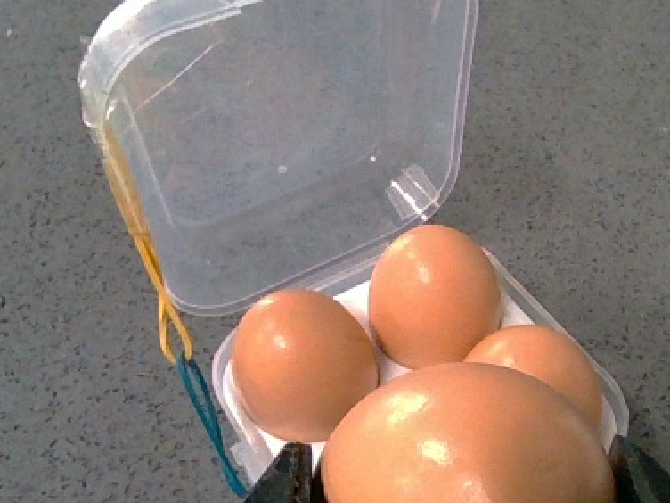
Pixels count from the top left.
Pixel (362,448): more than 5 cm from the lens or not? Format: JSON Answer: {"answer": true}
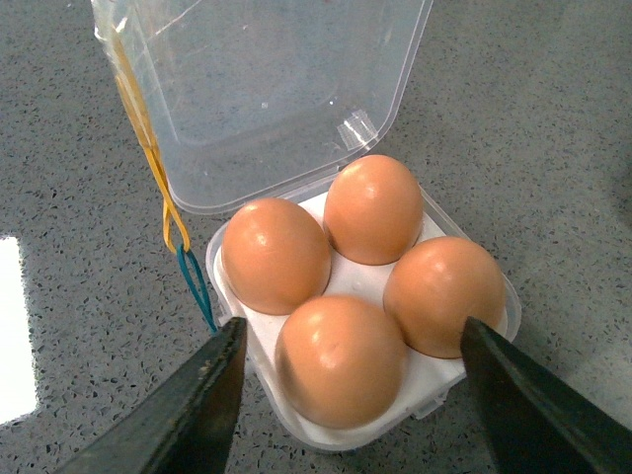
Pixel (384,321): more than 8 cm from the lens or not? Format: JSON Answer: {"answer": true}
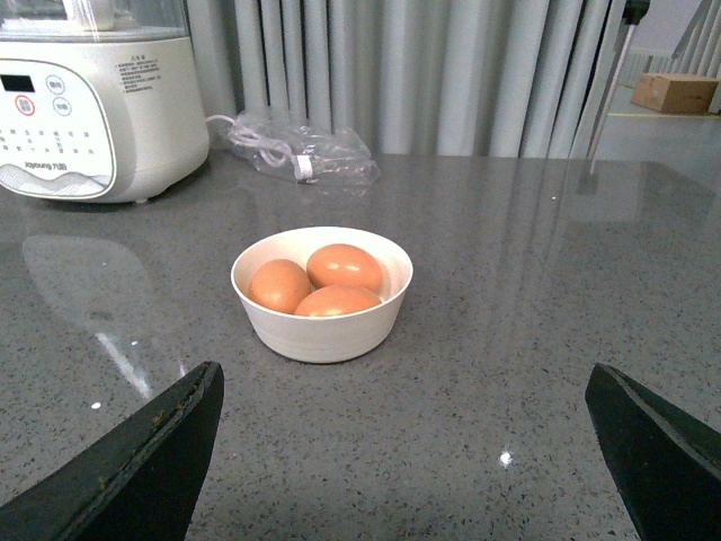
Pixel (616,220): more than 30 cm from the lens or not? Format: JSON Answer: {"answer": true}
